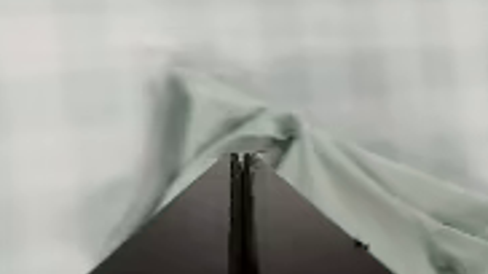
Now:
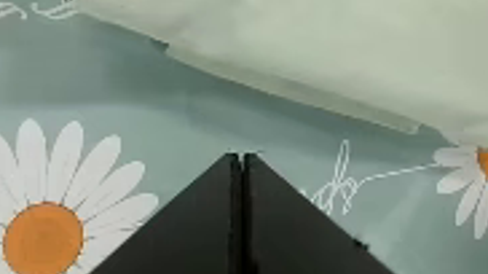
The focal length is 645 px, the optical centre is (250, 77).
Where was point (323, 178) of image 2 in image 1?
out of view
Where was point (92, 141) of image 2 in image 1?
out of view
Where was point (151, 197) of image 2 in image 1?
out of view
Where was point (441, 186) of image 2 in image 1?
out of view
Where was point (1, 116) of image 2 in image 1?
out of view
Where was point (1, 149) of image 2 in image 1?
out of view
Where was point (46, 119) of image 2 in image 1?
out of view
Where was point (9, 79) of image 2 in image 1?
out of view
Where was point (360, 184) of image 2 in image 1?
out of view
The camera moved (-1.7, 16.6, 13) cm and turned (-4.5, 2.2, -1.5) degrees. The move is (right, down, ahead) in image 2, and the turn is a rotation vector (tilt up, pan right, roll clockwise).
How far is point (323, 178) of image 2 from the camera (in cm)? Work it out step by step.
In image 1: out of view, so can't triangulate
Estimated depth ≈ 38.5 cm
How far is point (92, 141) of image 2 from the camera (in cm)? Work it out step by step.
In image 1: out of view, so can't triangulate
Estimated depth ≈ 32.4 cm
